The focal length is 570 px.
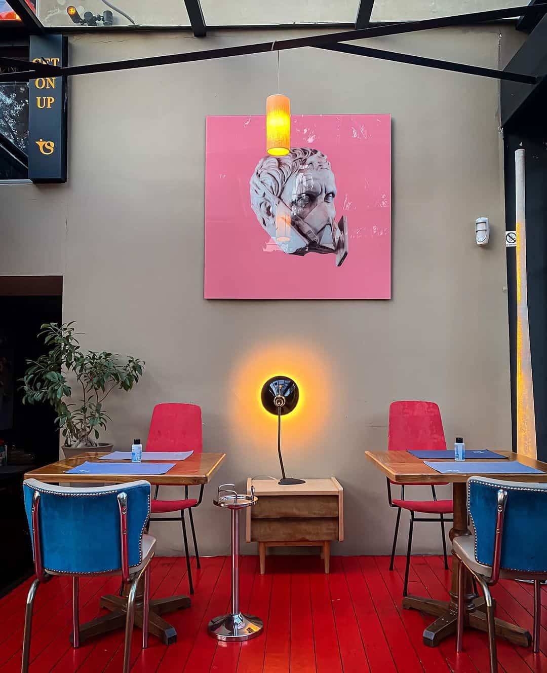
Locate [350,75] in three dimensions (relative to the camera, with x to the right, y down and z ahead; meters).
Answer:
(0.60, -2.03, 4.47)

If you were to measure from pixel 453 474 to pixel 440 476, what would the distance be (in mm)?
64

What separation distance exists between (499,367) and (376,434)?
1.06 metres

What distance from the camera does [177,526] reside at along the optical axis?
4.27 meters

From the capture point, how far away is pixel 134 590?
2.29 m

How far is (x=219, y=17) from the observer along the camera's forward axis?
4.38 meters

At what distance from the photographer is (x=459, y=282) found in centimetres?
438

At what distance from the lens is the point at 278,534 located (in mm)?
3789

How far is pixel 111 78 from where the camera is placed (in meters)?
4.52

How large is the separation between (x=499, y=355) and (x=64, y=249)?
11.3 feet

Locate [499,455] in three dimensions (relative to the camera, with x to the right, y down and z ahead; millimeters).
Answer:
(1259, 665, 3197)

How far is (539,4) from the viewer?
131 inches

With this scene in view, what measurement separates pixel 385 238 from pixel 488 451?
178 centimetres

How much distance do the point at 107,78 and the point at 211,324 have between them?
2111mm

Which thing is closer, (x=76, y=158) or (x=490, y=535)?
(x=490, y=535)

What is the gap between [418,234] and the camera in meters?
4.40

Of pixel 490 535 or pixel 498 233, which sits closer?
pixel 490 535

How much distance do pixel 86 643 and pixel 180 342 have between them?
7.15ft

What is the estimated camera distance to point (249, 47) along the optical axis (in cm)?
336

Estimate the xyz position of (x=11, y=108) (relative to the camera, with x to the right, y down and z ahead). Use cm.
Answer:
(-213, -185, 467)

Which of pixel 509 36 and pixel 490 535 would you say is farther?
pixel 509 36
